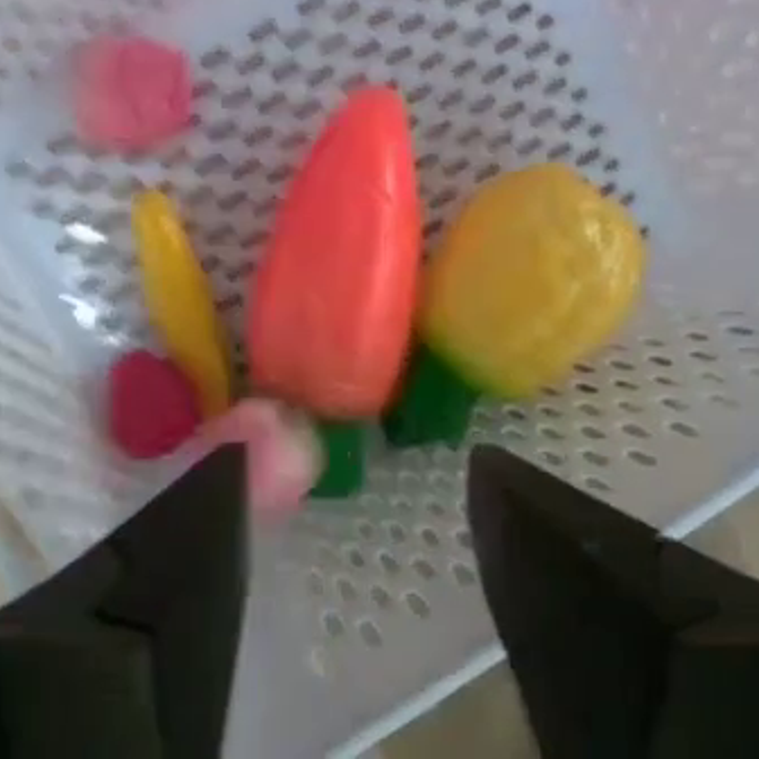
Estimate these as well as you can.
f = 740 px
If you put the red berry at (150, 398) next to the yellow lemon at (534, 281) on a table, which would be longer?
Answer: The yellow lemon.
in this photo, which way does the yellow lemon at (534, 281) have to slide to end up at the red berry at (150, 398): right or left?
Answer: Left.
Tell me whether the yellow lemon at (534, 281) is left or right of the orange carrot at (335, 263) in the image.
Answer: Right.
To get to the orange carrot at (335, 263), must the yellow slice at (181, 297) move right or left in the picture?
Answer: Right.
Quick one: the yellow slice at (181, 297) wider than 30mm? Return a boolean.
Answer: False
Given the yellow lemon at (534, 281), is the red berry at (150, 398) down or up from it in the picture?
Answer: Down.
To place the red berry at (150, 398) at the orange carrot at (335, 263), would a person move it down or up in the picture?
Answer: Up.
